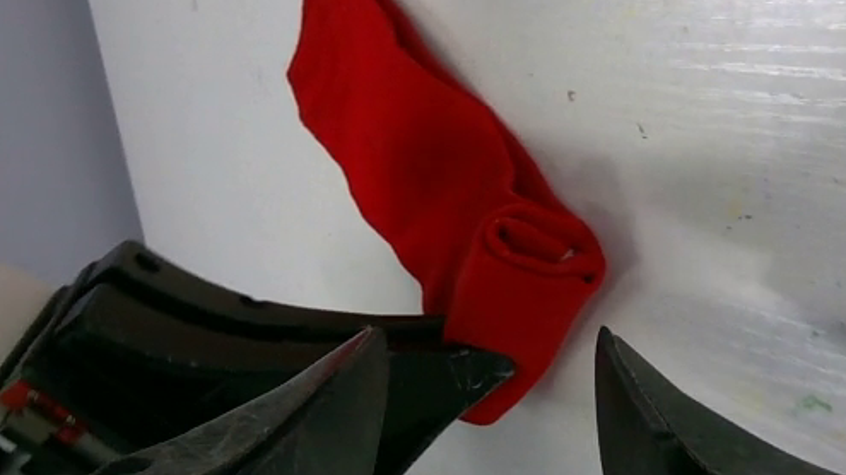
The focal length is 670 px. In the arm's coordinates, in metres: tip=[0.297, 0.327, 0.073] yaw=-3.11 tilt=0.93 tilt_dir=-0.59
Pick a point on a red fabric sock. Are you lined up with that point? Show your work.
Red fabric sock: at (443, 180)
Going straight down, the gripper lands at: (654, 278)
Offset right in the picture ≈ -0.085 m
Offset up in the picture ≈ 0.013 m
Picture right, in the arm's axes = (cos(yaw), sin(yaw)) = (cos(-3.11), sin(-3.11)) = (-1.000, -0.032)
Picture up, in the arm's axes = (-sin(yaw), cos(yaw)) = (0.032, -1.000)
Move = offset right × picture right + offset up × picture up = -0.085 × (-1.000, -0.032) + 0.013 × (0.032, -1.000) = (0.085, -0.010) m
Goal = tip + move = (0.297, 0.327) + (0.085, -0.010) = (0.382, 0.317) m
Length of the move = √(0.085² + (-0.010)²) = 0.086 m
Lined up (within 0.02 m)? 0.086 ≥ 0.02, so no
